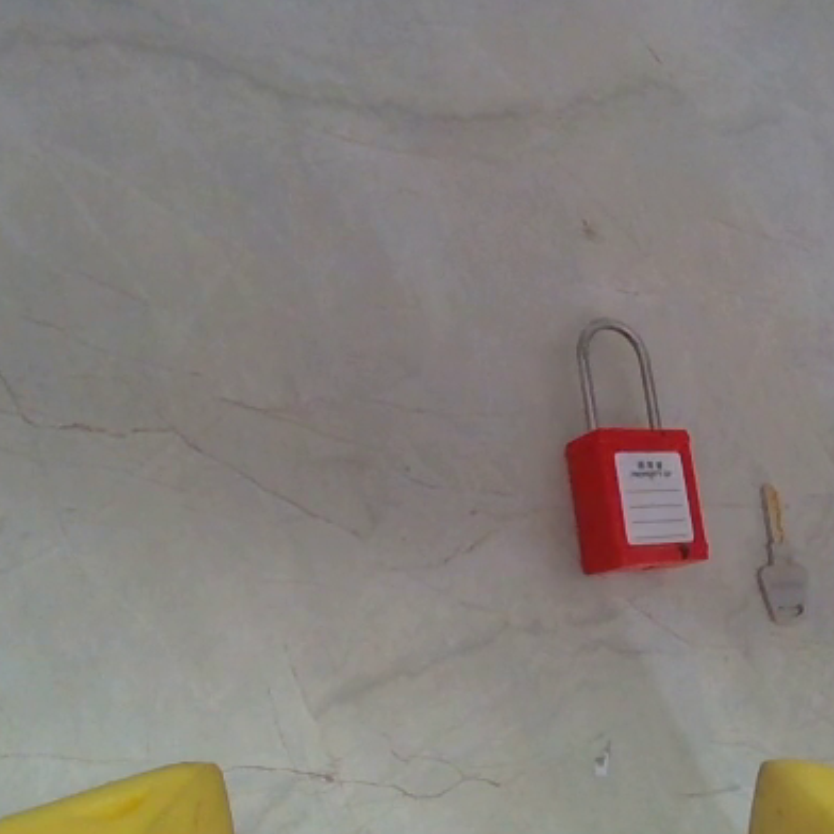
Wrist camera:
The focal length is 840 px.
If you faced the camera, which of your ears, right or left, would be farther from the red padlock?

Right.

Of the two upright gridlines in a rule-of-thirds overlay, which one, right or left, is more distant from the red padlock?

Left.

